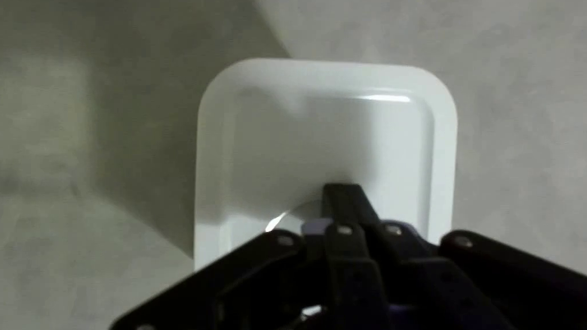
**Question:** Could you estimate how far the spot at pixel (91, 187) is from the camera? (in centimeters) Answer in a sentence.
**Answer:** The distance from the camera to the spot at pixel (91, 187) is 30.5 centimeters.

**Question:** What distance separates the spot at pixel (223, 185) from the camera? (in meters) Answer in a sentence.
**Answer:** The spot at pixel (223, 185) is at a depth of 0.175 meters.

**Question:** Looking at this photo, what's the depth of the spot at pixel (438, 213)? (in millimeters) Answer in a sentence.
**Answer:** From the lens, the spot at pixel (438, 213) is about 185 millimeters away.

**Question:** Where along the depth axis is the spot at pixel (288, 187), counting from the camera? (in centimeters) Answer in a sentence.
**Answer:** Measured from the camera, the spot at pixel (288, 187) is 17.7 centimeters away.

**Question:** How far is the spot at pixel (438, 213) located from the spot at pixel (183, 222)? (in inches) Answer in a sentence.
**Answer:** Taking depth into account, the spot at pixel (438, 213) and the spot at pixel (183, 222) are 7.9 inches apart.

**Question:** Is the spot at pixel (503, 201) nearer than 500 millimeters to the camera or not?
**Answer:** yes

